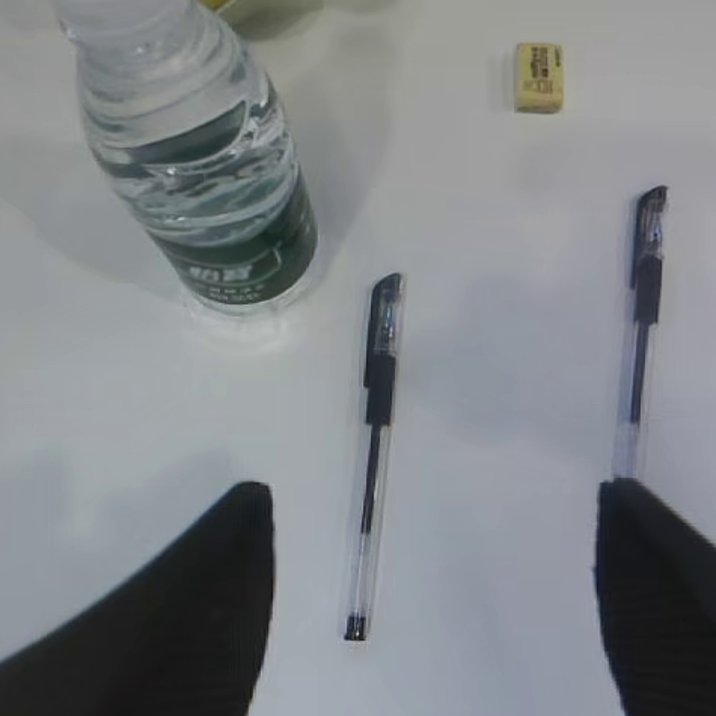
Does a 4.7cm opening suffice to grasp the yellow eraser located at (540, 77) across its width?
Yes
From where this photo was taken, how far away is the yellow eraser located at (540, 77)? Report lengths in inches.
Approximately 14.0in
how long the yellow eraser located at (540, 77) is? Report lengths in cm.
Approximately 3.5cm
